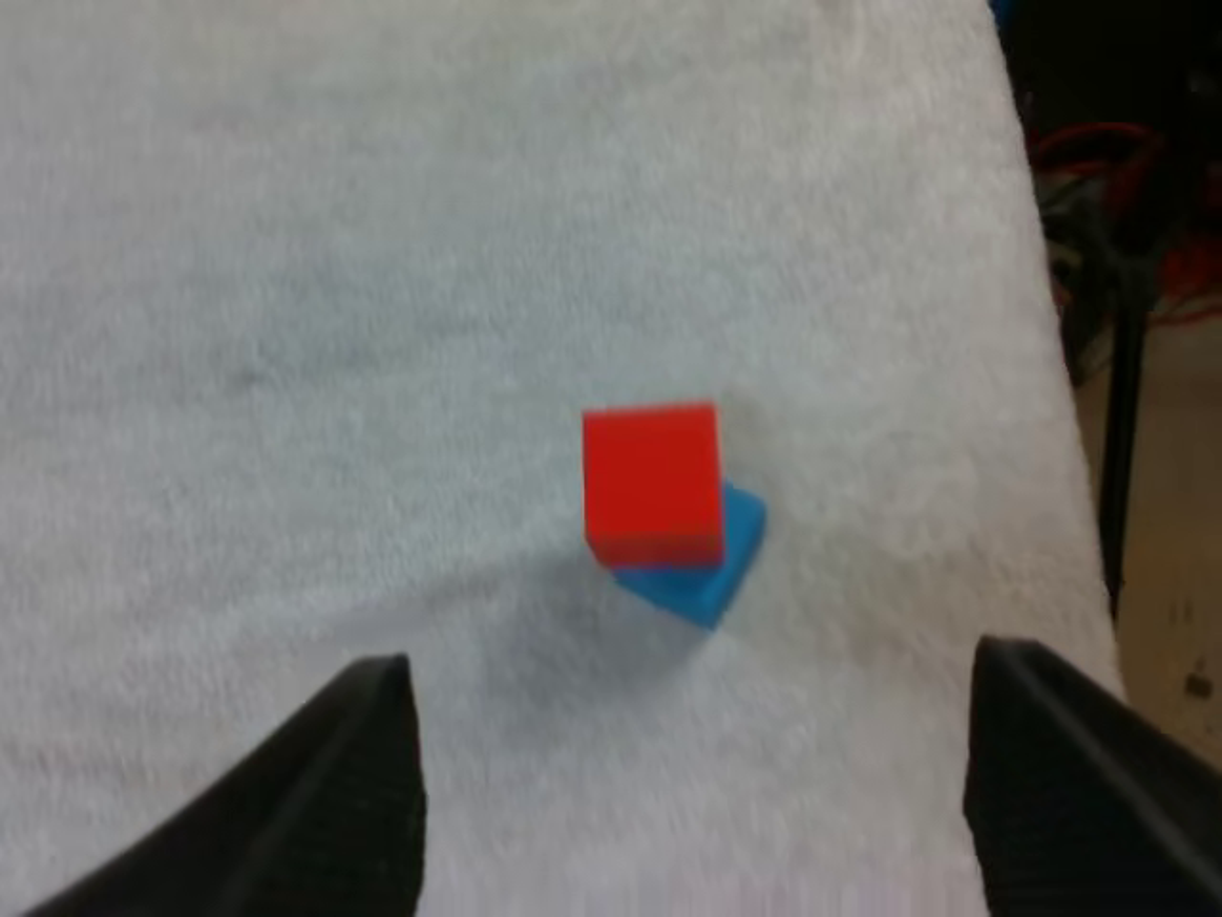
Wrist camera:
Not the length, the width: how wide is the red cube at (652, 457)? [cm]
That'd be about 3.7 cm.
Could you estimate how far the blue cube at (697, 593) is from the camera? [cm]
Roughly 35.0 cm.
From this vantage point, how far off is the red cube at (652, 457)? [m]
It's about 0.324 m away.
